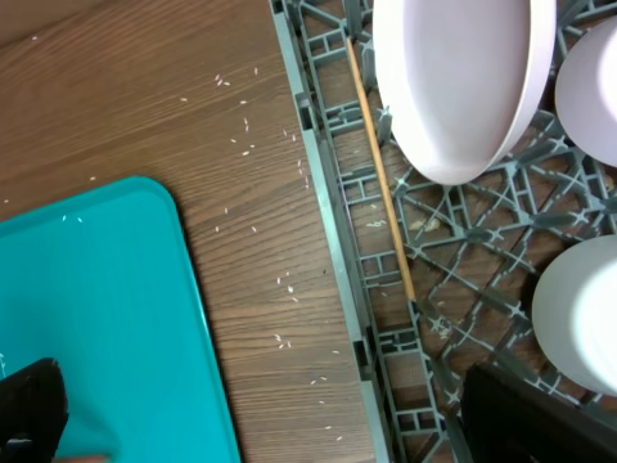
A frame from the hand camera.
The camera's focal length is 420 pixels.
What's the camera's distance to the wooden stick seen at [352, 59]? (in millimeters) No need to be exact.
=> 378 millimetres
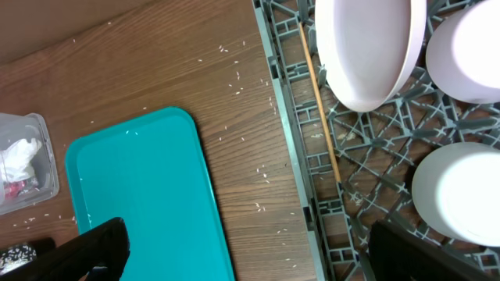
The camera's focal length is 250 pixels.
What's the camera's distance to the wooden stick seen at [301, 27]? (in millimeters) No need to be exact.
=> 380 millimetres
